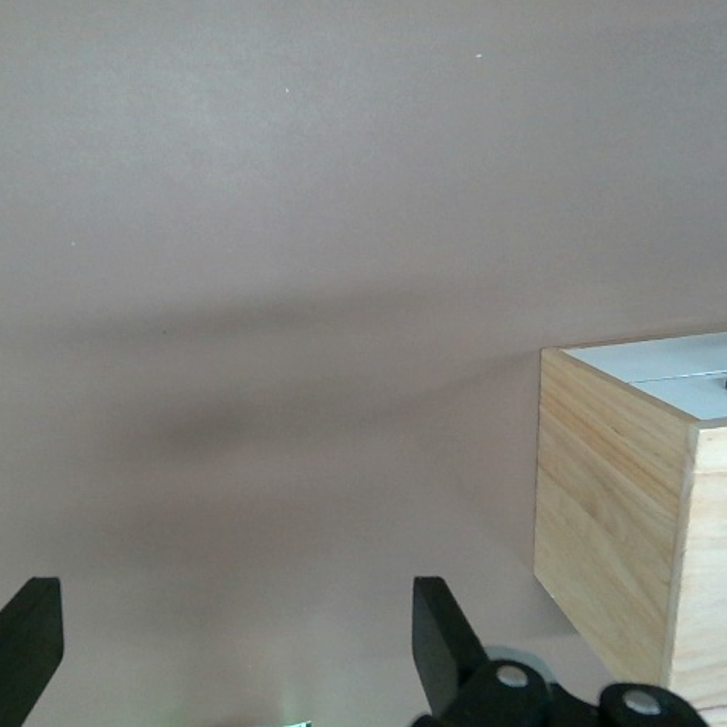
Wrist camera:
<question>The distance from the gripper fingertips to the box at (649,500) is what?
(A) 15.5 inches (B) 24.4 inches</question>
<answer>A</answer>
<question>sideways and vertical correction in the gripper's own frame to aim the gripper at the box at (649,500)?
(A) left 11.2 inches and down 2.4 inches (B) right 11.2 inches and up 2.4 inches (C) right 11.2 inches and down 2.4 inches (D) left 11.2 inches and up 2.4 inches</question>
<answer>C</answer>
